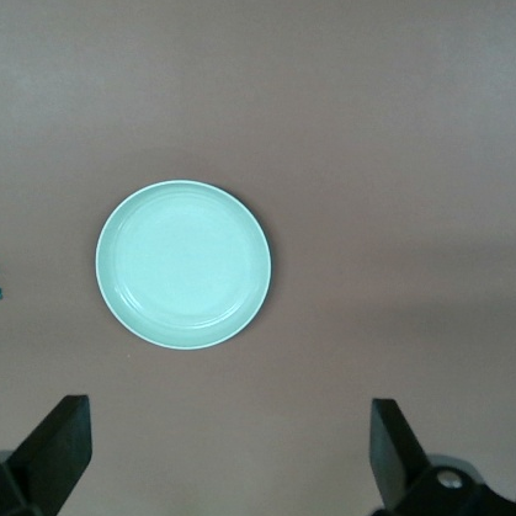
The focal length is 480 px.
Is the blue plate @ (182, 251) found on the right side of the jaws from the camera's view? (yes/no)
No.
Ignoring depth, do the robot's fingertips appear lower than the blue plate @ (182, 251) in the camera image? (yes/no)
Yes.
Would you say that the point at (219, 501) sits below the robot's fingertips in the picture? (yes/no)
Yes.
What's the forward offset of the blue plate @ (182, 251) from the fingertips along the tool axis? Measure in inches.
15.7 in.
